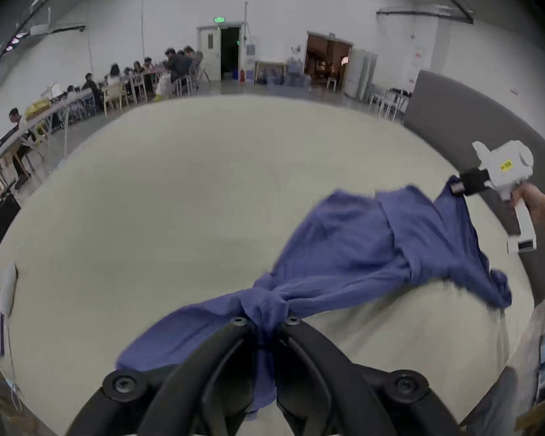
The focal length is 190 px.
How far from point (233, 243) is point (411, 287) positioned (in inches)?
11.61

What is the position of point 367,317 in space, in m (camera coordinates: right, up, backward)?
(0.127, -0.129, -0.206)

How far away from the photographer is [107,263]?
0.214 m

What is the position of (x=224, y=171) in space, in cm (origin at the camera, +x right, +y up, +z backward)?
(-10.4, 10.3, -39.8)

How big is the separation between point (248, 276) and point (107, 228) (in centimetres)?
27.8

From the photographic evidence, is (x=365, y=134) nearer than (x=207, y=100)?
Yes

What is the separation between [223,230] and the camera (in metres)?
0.287

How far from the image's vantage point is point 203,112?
72.4 centimetres

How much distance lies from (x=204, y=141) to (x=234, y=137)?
90mm

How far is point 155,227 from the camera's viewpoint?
0.902ft

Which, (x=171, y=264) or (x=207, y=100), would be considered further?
(x=207, y=100)

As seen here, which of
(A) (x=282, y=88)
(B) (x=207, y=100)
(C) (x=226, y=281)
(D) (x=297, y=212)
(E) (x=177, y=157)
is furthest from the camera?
(A) (x=282, y=88)

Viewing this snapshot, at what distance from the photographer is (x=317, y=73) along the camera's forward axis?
18.728 feet

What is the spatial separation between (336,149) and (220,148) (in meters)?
0.345

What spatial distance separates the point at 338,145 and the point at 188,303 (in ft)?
1.980

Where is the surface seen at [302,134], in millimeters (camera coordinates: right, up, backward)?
(105, 285, -598)

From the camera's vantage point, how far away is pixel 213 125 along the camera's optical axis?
0.600m

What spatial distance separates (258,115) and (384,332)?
803 millimetres

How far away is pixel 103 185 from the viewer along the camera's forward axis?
1.114ft

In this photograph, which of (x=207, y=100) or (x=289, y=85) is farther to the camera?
(x=289, y=85)

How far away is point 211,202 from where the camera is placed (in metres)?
0.327

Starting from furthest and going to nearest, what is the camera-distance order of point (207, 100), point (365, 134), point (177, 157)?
point (207, 100), point (365, 134), point (177, 157)

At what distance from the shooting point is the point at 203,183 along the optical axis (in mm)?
364
